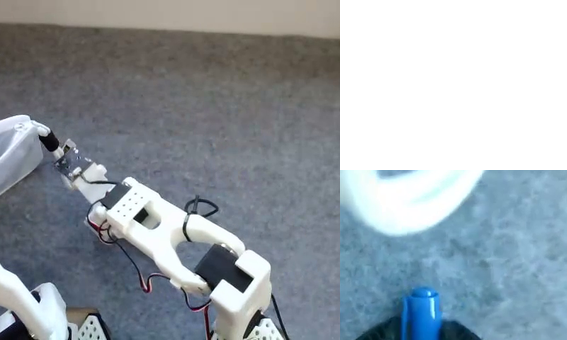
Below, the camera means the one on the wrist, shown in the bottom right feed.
**How far does the camera sit from the point at [511, 243], in cm? Number only.**
11.8

**How far does the camera sit from the point at [413, 287], in cm? Number only.**
11.7

**How far does the camera sit from the blue capped pen at [422, 316], in cm? Number only.**
10.6

**How far does the camera sit from the point at [420, 281], in cm? Number only.**
11.7

**How far does the camera sit from the point at [353, 318], in cm? Number only.**
11.7

**How far does the camera sit from the point at [555, 330], in cm? Number only.**
12.4

